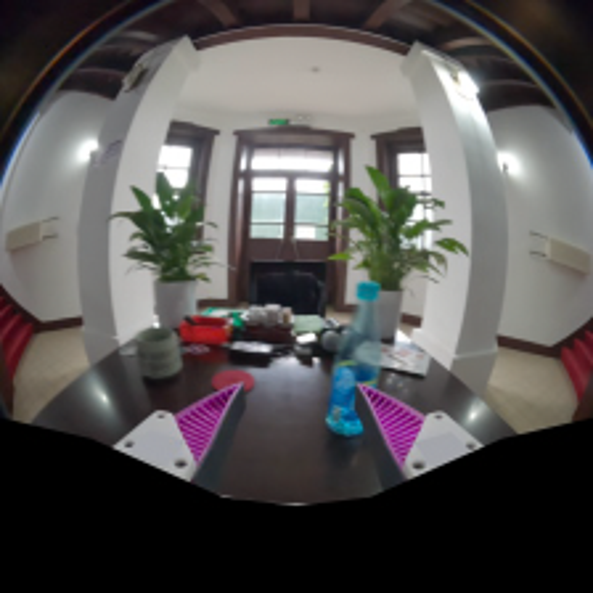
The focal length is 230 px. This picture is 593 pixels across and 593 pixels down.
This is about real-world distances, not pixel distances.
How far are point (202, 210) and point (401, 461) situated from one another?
718 mm

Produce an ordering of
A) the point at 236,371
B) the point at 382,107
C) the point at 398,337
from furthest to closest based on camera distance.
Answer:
the point at 382,107, the point at 398,337, the point at 236,371

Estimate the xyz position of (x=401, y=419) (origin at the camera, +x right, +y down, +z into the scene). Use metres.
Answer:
(0.051, 0.062, 0.095)

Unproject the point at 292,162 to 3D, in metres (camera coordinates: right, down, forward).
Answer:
(-0.097, -2.304, 3.561)

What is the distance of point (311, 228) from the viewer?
3888 millimetres

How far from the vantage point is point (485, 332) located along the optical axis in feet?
3.851

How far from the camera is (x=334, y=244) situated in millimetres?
3913

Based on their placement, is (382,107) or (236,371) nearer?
(236,371)

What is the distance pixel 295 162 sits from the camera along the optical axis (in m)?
3.566

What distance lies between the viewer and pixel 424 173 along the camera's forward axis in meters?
2.791

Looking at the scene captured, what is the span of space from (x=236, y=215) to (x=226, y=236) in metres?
0.385

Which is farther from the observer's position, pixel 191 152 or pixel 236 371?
pixel 191 152

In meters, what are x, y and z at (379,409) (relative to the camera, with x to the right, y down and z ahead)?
(0.045, 0.062, 0.110)

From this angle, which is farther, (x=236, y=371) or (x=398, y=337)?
(x=398, y=337)

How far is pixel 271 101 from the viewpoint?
8.847ft

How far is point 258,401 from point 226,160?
3919mm

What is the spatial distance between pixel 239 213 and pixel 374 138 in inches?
104.39

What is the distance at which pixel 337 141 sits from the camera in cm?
327.6

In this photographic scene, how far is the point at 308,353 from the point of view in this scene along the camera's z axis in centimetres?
50.5

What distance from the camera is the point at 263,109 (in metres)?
2.932

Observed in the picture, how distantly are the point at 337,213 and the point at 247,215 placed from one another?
5.034 ft

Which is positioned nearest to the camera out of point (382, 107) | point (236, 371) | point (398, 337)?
point (236, 371)

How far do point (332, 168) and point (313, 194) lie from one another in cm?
59.9
